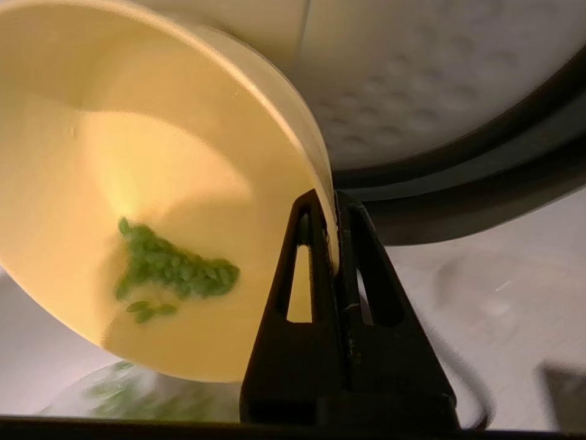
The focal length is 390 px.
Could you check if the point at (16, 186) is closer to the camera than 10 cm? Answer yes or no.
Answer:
No
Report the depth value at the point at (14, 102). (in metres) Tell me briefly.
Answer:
Along the camera's viewing axis, the point at (14, 102) is 0.155 m out.
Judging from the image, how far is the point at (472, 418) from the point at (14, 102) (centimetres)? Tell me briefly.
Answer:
Taking depth into account, the point at (472, 418) and the point at (14, 102) are 39.7 cm apart.
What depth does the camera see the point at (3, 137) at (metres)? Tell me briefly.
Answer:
The point at (3, 137) appears at a camera distance of 0.160 m.
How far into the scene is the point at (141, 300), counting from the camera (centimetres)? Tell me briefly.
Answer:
From the lens, the point at (141, 300) is about 19.2 cm away.
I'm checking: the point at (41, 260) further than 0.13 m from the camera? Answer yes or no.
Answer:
Yes
